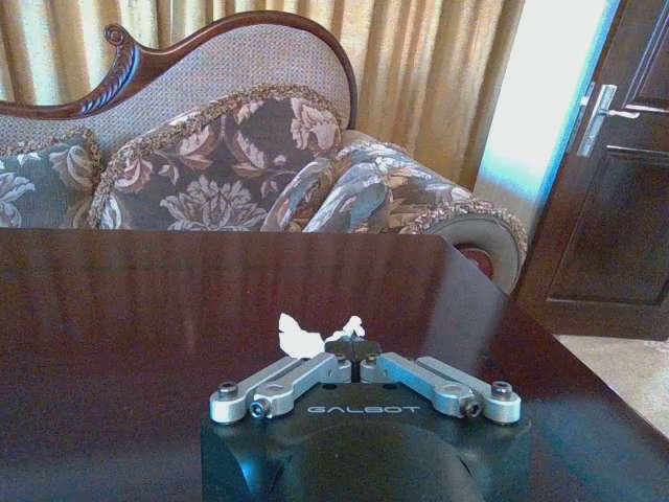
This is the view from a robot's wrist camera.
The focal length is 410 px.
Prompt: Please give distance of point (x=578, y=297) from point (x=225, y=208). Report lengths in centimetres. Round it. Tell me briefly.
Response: Roughly 145 centimeters.

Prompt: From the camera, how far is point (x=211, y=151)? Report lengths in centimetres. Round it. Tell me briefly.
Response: Maybe 119 centimeters.

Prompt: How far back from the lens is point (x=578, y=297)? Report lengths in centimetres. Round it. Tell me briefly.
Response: Depth: 167 centimeters.

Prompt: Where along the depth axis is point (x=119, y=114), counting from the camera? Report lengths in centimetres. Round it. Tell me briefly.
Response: The camera is 132 centimeters from point (x=119, y=114).

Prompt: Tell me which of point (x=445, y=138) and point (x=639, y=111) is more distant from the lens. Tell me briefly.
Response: I'd go with point (x=445, y=138).

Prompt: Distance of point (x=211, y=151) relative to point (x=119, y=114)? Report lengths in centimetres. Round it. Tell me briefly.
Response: Straight line: 39 centimeters.

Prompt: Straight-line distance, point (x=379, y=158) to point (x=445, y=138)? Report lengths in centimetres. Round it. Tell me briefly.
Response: Around 122 centimeters.

